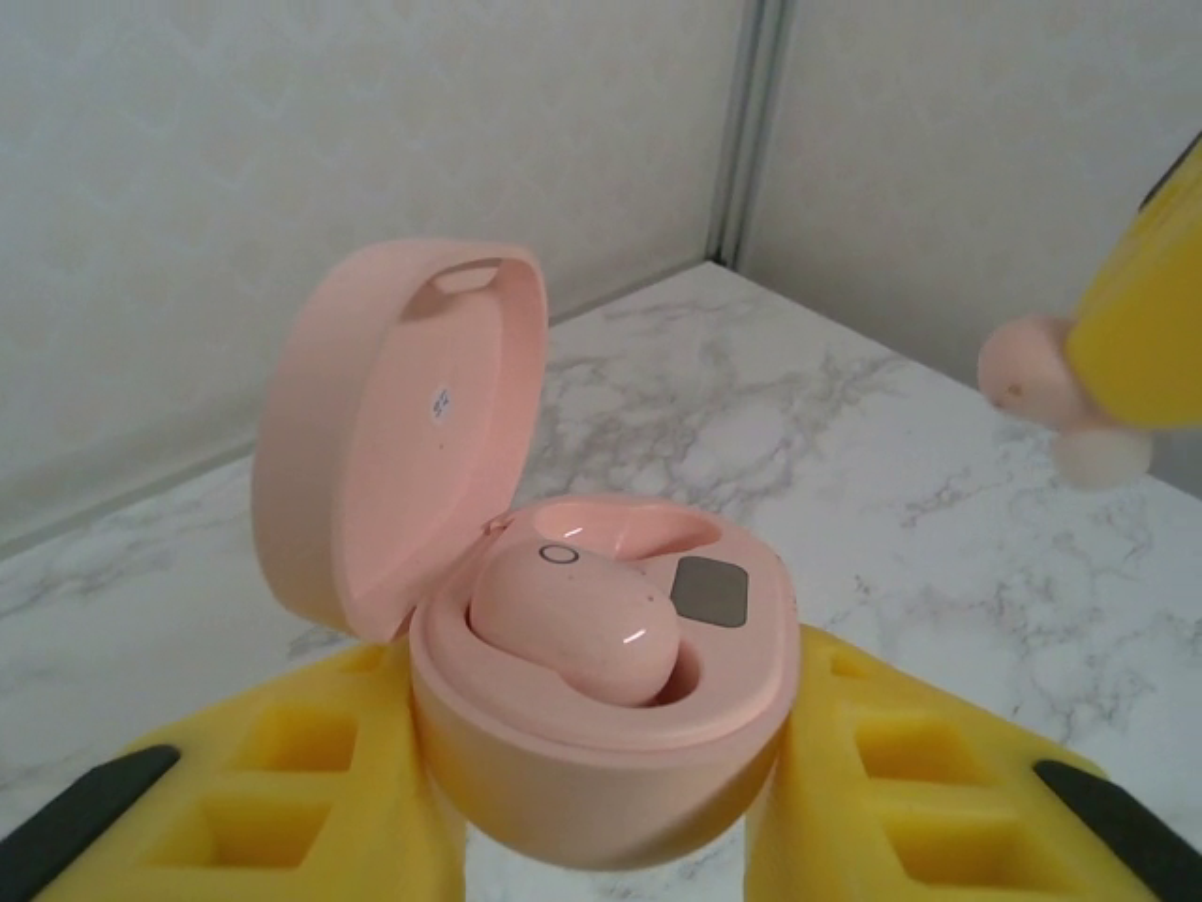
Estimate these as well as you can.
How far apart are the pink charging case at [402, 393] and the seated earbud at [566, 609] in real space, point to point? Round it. Estimated: 3 centimetres.
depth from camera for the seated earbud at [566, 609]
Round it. Close to 7 centimetres.
